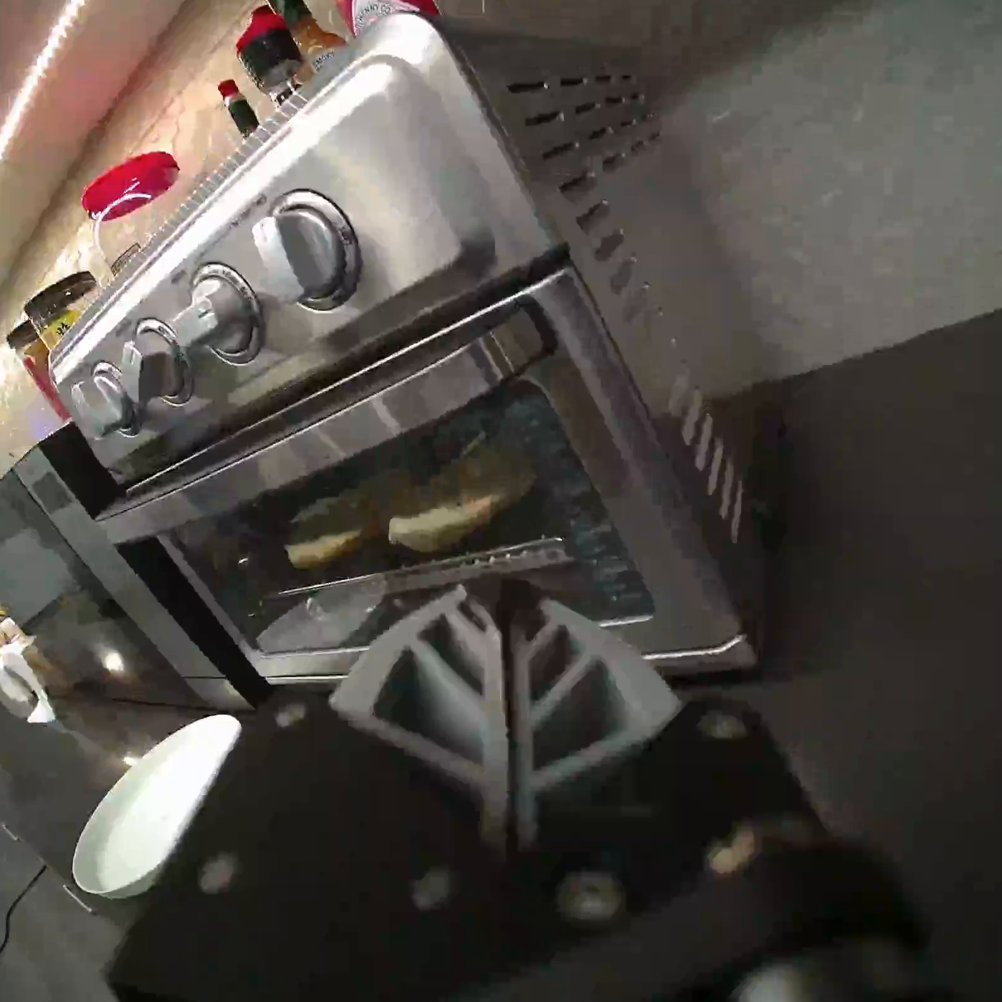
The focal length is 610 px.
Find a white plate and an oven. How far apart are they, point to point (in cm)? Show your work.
White plate: at (132, 831), depth ≈ 45.5 cm
Oven: at (439, 245), depth ≈ 22.1 cm
Gap across the image ≈ 50.5 cm
Depth gap = 45.5 − 22.1 = 23.4 cm
Distance = √(gap across the image² + depth gap²) = √(50.5² + 23.4²) = 55.7 cm
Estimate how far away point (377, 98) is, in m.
0.206
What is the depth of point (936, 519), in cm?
33.4
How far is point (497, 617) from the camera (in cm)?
10.2
